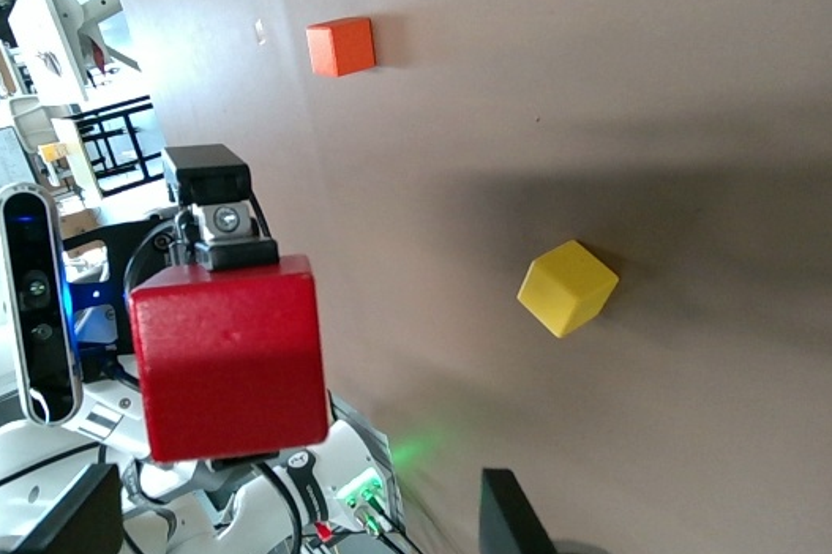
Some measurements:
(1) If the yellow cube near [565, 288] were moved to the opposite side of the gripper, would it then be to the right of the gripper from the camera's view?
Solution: no
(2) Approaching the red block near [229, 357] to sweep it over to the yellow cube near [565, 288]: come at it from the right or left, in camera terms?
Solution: left
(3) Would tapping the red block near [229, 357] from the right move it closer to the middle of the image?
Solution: no
